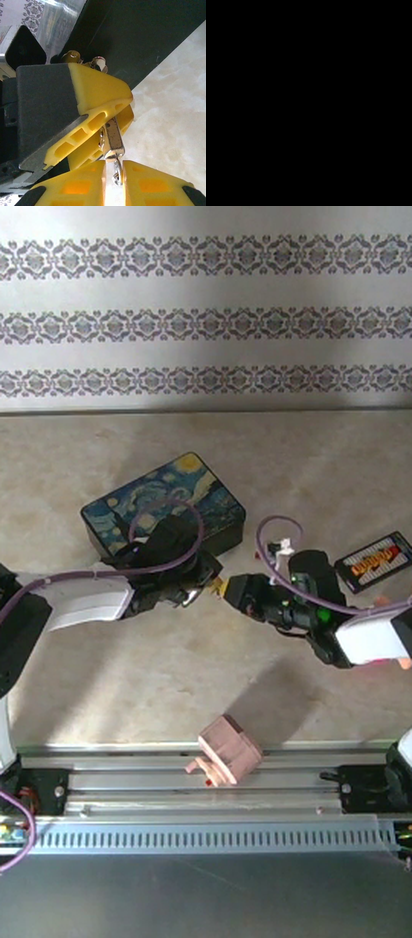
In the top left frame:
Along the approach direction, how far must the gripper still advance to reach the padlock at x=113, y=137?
Roughly 0.9cm.
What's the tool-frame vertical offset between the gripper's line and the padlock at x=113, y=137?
Up by 1.4cm.
